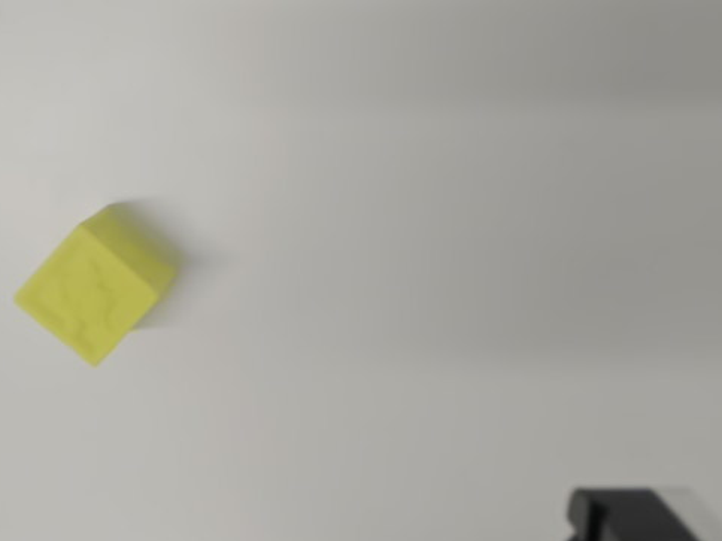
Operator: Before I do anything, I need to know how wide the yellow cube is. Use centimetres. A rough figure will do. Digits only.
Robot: 6
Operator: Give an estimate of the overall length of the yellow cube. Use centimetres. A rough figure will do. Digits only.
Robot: 8
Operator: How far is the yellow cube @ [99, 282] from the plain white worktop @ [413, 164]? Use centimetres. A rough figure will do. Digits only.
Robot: 18
